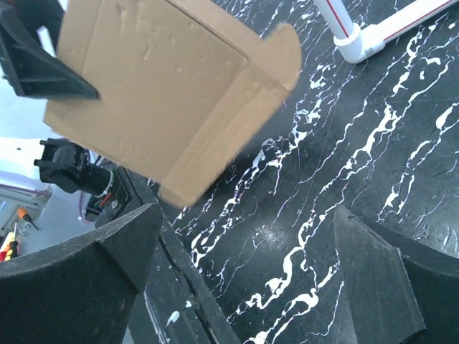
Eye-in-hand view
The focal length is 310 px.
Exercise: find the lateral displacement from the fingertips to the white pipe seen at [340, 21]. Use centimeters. 10.2 centimeters right, more or less.
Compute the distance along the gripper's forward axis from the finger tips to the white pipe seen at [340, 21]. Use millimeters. Close to 279 millimeters.
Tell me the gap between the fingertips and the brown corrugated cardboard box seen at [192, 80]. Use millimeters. I'd put it at 250 millimeters.
